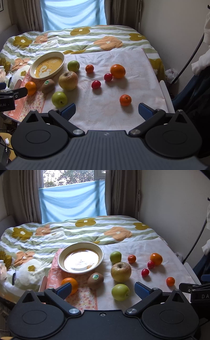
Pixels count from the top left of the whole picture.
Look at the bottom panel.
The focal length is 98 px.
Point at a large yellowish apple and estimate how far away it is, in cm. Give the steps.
Pixel: (121, 272)
Edges: (110, 272), (131, 272)
Size in the image = 131 - 110 = 21 px
True size ≈ 7.1 cm
Depth = focal length * true size / size in the image = 98 * 7.1 / 21 = 33.1 cm
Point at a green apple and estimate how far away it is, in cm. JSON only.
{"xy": [121, 292], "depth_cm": 27.0}
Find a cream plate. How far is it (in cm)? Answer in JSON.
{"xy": [61, 260], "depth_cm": 40.9}
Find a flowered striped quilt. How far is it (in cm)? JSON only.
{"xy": [78, 231], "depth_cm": 101.7}
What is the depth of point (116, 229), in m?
1.024
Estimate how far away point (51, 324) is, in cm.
4.3
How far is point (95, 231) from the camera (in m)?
1.009
